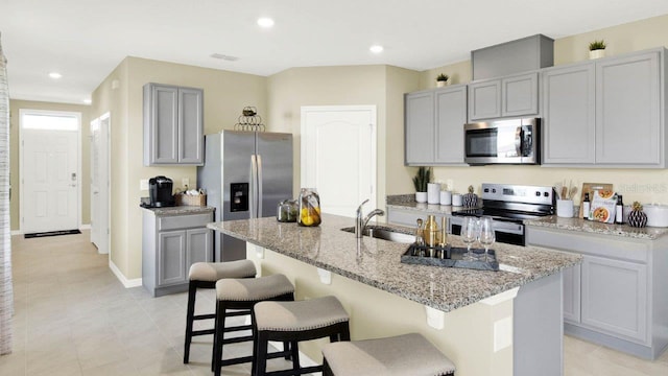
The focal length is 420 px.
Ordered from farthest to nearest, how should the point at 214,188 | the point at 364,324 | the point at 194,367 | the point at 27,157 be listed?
the point at 27,157
the point at 214,188
the point at 194,367
the point at 364,324

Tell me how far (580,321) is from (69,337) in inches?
157

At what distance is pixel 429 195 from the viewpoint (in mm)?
5012

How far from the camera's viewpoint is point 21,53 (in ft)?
15.1

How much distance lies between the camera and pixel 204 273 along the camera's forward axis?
282cm

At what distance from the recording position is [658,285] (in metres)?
2.98

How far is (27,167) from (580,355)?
9.00 meters

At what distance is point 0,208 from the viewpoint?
3.06m

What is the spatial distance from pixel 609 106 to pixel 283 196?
3254mm

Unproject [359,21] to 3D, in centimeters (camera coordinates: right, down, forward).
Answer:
(22, -140, 357)

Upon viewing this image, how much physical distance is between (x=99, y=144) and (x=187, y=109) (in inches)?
92.9

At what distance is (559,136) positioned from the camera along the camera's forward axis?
3.71 meters

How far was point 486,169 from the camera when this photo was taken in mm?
4637

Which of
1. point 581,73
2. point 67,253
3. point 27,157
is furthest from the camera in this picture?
point 27,157

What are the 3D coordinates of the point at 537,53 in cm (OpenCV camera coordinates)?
(186, -123, 388)

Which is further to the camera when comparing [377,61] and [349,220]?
[377,61]

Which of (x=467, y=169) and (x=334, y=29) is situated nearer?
(x=334, y=29)

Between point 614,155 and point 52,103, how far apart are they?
894 centimetres

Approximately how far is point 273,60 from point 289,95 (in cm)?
56

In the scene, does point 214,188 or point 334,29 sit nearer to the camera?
point 334,29

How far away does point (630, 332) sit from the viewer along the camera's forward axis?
3.02m

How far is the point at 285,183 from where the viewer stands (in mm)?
4922

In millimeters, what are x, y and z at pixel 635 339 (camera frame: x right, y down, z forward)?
(2137, 1078, 3012)
